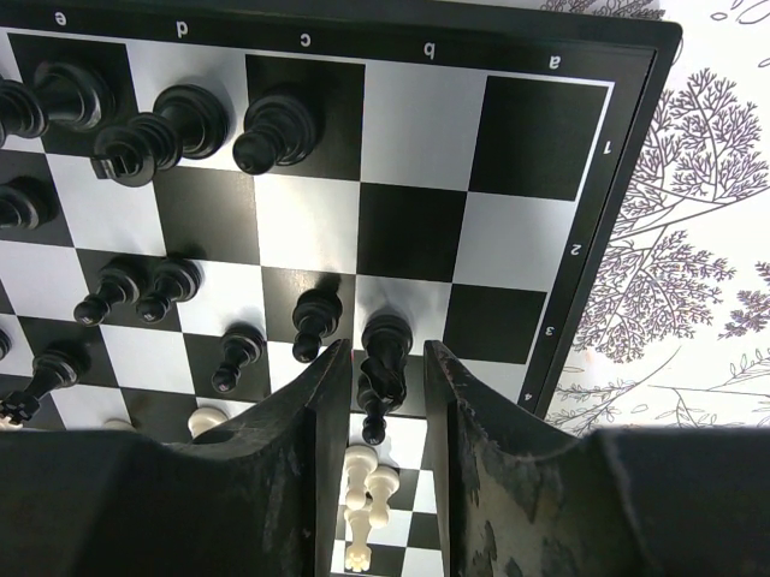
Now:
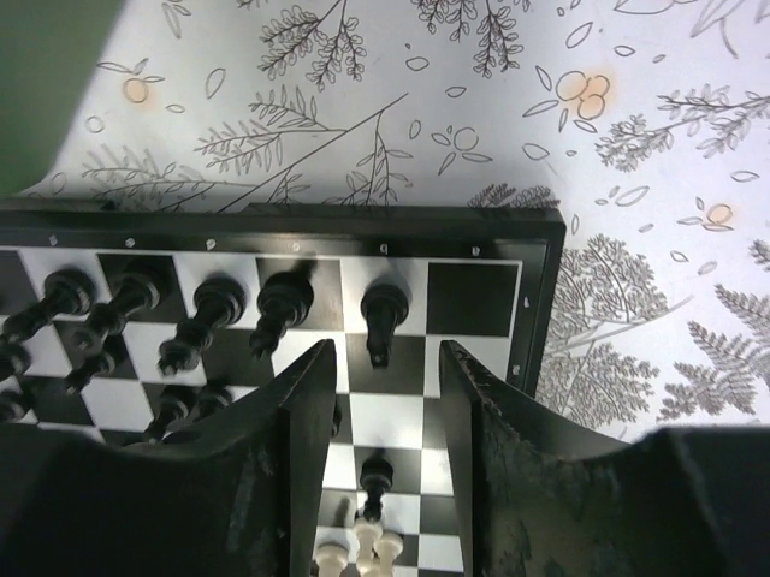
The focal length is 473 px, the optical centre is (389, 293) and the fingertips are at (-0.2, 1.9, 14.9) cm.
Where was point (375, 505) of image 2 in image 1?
[378, 422]
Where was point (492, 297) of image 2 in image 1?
[564, 138]
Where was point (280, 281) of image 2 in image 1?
[279, 93]
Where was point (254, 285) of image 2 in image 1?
[240, 98]
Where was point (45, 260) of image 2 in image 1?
out of view
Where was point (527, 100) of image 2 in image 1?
out of view
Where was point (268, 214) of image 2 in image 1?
out of view
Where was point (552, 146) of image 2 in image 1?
out of view
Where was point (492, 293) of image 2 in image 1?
[565, 132]
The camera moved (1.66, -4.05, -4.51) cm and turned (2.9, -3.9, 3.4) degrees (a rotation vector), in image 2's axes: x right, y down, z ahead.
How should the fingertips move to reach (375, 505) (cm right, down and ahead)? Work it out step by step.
In image 1: (378, 422)
Lens distortion: small
With the camera's turn undone = (378, 422) rotated by (-2.9, 3.9, -3.4) degrees = (419, 448)
Disparity in y = 448 - 505 = -57 px
Pixels from centre = 448 - 293 = 155 px
Depth = (focal length * move down - pixels from centre * move ahead) / disparity = (473 * (-4.05) - 155 * (-4.51)) / (-57) = (-1915.65 - (-699.05)) / (-57) = -1216.6 / (-57) = 21.3 cm
Right of the camera = (x - centre x) * depth / focal length = (375 - 389) * 21.3 / 473 = -0.6 cm
Down from the camera = (y - centre y) * depth / focal length = (505 - 293) * 21.3 / 473 = 9.5 cm
From the fingertips = (right, down, depth) - fingertips = (-0.6, 9.5, 21.3) - (-0.2, 1.9, 14.9) = (-0.4, 7.6, 6.4) cm
If I closed now, would that point be between the fingertips? no
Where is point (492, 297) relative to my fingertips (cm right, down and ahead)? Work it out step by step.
In image 1: (564, 138)
Lens distortion: small
With the camera's turn undone = (564, 138) rotated by (-2.9, 3.9, -3.4) degrees = (589, 149)
Disparity in y = 149 - 297 = -148 px
Pixels from centre = 149 - 293 = -144 px
Depth = (focal length * move down - pixels from centre * move ahead) / disparity = (473 * (-4.05) - (-144) * (-4.51)) / (-148) = (-1915.65 - 649.44) / (-148) = -2565.09 / (-148) = 17.3 cm
Right of the camera = (x - centre x) * depth / focal length = (492 - 389) * 17.3 / 473 = 3.8 cm
Down from the camera = (y - centre y) * depth / focal length = (297 - 293) * 17.3 / 473 = 0.1 cm
From the fingertips = (right, down, depth) - fingertips = (3.8, 0.1, 17.3) - (-0.2, 1.9, 14.9) = (4.0, -1.8, 2.4) cm
If I closed now, would that point be between the fingertips? no
